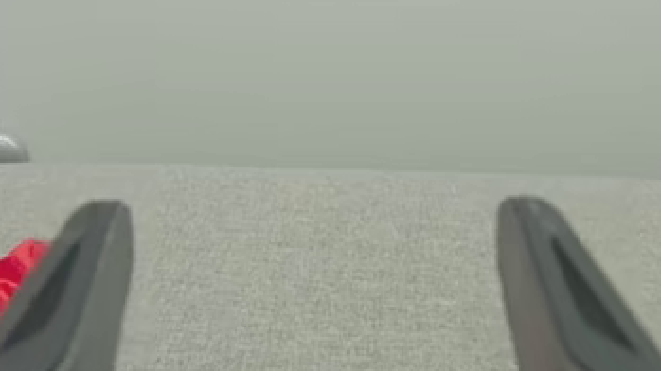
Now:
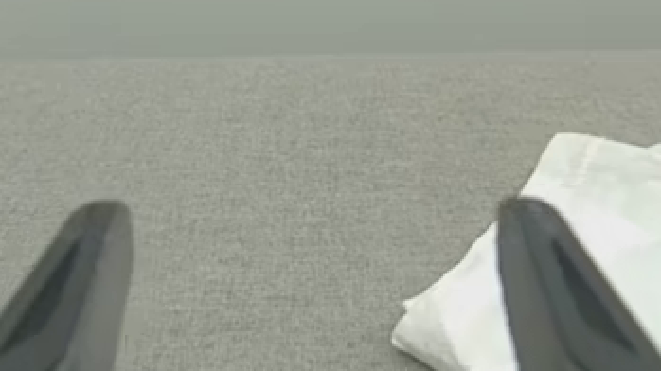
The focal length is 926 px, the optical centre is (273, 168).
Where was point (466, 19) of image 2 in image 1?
[512, 129]
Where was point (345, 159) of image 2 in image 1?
[389, 293]
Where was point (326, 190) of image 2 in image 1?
[370, 325]
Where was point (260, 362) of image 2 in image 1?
out of view
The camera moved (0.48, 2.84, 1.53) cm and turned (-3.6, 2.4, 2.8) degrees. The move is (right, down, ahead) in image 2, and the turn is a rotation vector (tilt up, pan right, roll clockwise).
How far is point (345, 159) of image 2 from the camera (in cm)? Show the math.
In image 1: (389, 293)
Lens distortion: small
Without the rotation = (389, 293) rotated by (3.6, -2.4, -2.8) degrees = (354, 229)
Disparity in y = 229 - 159 = 70 px
Pixels from centre = 229 - 168 = 61 px
Depth = (focal length * move down - pixels from centre * move ahead) / disparity = (926 * 2.84 - 61 * 1.53) / 70 = (2629.84 - 93.33) / 70 = 2536.51 / 70 = 36.2 cm
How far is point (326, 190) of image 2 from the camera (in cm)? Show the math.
In image 1: (370, 325)
Lens distortion: small
Without the rotation = (370, 325) rotated by (3.6, -2.4, -2.8) degrees = (336, 261)
Disparity in y = 261 - 190 = 71 px
Pixels from centre = 261 - 168 = 93 px
Depth = (focal length * move down - pixels from centre * move ahead) / disparity = (926 * 2.84 - 93 * 1.53) / 71 = (2629.84 - 142.29) / 71 = 2487.55 / 71 = 35.0 cm
